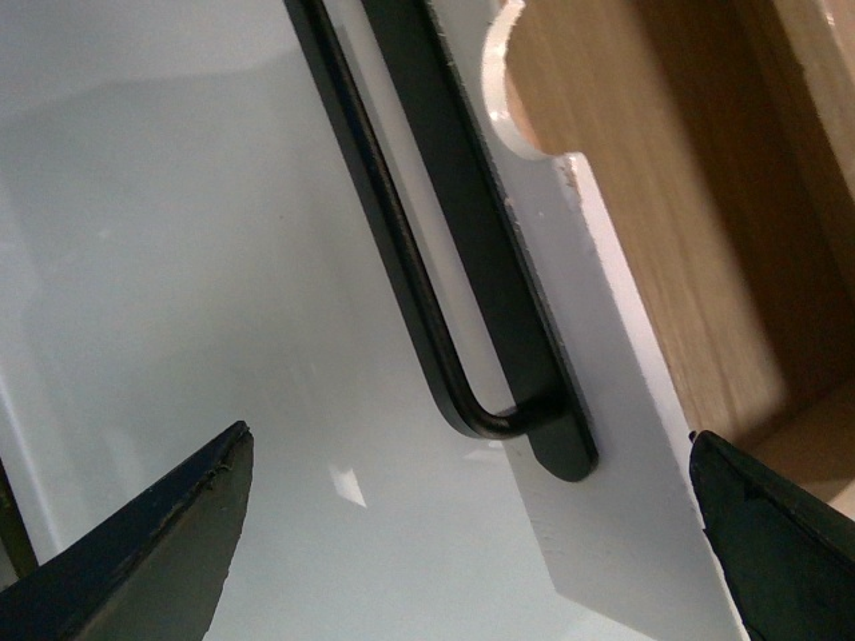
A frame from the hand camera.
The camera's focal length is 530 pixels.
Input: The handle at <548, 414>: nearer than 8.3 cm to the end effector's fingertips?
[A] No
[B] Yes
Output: B
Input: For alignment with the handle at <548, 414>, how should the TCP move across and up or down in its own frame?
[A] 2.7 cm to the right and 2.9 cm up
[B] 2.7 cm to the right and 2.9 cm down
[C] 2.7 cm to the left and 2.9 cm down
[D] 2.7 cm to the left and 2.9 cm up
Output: B
